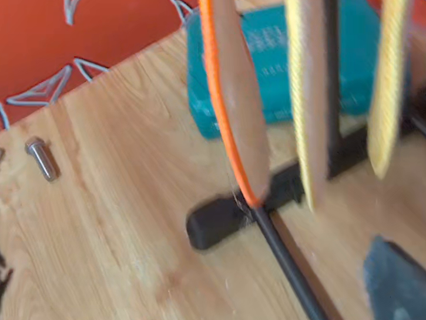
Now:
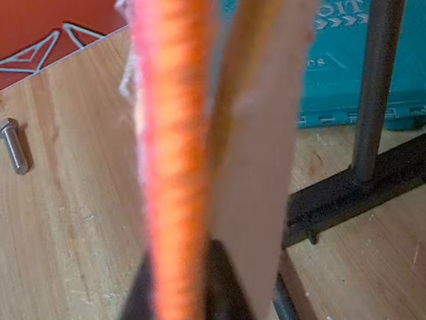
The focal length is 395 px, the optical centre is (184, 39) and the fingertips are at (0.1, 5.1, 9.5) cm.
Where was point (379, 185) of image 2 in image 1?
[343, 156]
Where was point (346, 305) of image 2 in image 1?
[326, 244]
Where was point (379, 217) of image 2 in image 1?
[347, 180]
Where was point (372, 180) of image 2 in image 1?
[338, 151]
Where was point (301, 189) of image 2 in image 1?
[281, 164]
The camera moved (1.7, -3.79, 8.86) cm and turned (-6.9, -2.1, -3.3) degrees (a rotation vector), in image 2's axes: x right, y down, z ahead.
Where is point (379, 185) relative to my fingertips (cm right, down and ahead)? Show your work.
Match in image 1: (343, 156)
Lens distortion: small
With the camera's turn undone = (343, 156) rotated by (6.9, 2.1, 3.3) degrees = (350, 116)
Disparity in y = 116 - 185 = -69 px
Pixels from centre = 116 - 39 = 77 px
Depth = (focal length * move down - pixels from centre * move ahead) / disparity = (395 * (-3.79) - 77 * 8.86) / (-69) = (-1497.05 - 682.22) / (-69) = -2179.27 / (-69) = 31.6 cm
Right of the camera ~ 15.6 cm
Down from the camera ~ 10.9 cm
From the fingertips = (right, down, depth) - fingertips = (15.6, 10.9, 31.6) - (0.1, 5.1, 9.5) = (15.5, 5.8, 22.1) cm
Would closing now pinch that exact spot? no
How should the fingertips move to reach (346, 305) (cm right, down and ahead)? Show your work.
Match in image 1: (326, 244)
Lens distortion: small
With the camera's turn undone = (326, 244) rotated by (6.9, 2.1, 3.3) degrees = (324, 197)
Disparity in y = 197 - 305 = -108 px
Pixels from centre = 197 - 39 = 158 px
Depth = (focal length * move down - pixels from centre * move ahead) / disparity = (395 * (-3.79) - 158 * 8.86) / (-108) = (-1497.05 - 1399.88) / (-108) = -2896.93 / (-108) = 26.8 cm
Right of the camera ~ 11.1 cm
Down from the camera ~ 16.8 cm
From the fingertips = (right, down, depth) - fingertips = (11.1, 16.8, 26.8) - (0.1, 5.1, 9.5) = (11.0, 11.7, 17.3) cm
Would closing now pinch that exact spot? no
